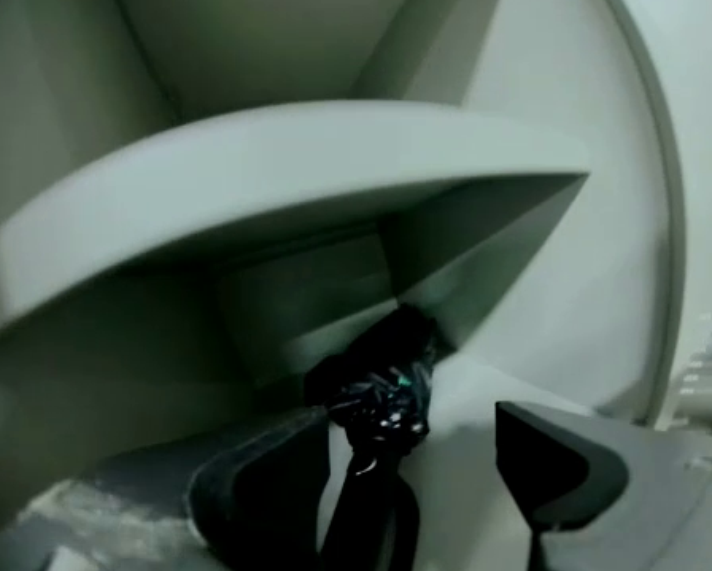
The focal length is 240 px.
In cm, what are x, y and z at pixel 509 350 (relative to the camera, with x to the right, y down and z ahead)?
(14.9, 6.7, 20.2)

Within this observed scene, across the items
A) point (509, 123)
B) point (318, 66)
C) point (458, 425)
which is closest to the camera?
point (509, 123)

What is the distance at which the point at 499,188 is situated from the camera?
0.525 ft

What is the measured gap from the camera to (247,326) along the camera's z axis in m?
0.34

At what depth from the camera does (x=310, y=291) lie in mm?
363

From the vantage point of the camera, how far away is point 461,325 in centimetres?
25.7

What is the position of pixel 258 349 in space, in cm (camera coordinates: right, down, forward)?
(-14.5, 9.2, 34.6)

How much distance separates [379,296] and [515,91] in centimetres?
31.9

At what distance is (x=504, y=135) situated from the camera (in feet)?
0.27

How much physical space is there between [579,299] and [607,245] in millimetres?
45

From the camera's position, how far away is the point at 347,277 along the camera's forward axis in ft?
1.23

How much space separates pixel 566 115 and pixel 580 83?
23 mm

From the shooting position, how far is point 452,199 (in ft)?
0.69

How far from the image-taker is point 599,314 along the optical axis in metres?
0.11

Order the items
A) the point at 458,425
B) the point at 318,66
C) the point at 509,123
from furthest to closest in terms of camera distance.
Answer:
the point at 318,66
the point at 458,425
the point at 509,123

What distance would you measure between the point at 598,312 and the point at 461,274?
0.445 ft

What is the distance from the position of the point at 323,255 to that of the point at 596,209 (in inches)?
12.99

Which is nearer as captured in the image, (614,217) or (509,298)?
(614,217)

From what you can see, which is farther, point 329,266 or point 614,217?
point 329,266

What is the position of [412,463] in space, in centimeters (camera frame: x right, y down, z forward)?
(3.8, 13.7, 15.6)

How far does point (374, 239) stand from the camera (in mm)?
378

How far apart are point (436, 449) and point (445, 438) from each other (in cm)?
1.3

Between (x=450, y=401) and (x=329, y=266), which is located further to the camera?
(x=329, y=266)
